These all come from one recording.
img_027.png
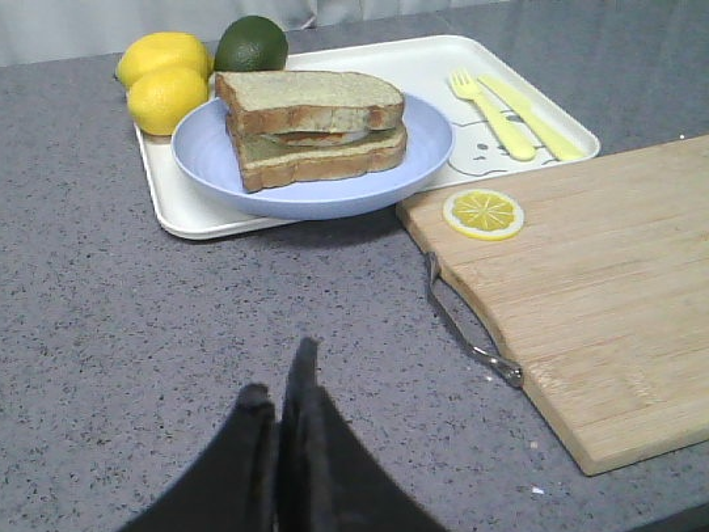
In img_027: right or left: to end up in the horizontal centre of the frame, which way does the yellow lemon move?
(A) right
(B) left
A
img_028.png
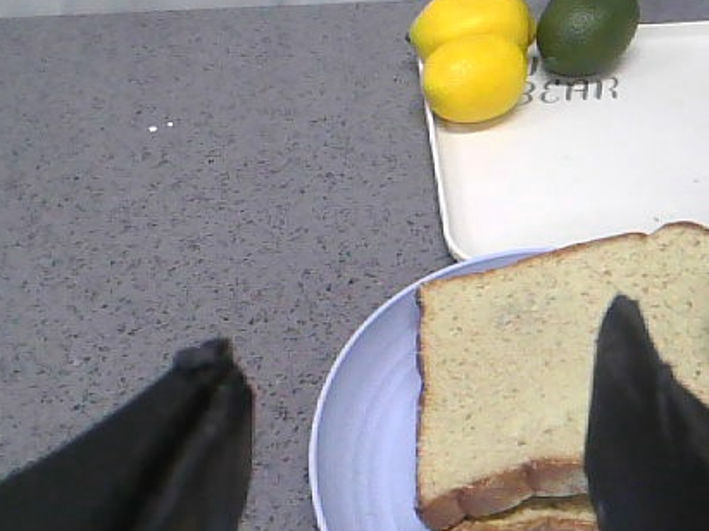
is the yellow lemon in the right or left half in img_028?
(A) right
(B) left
A
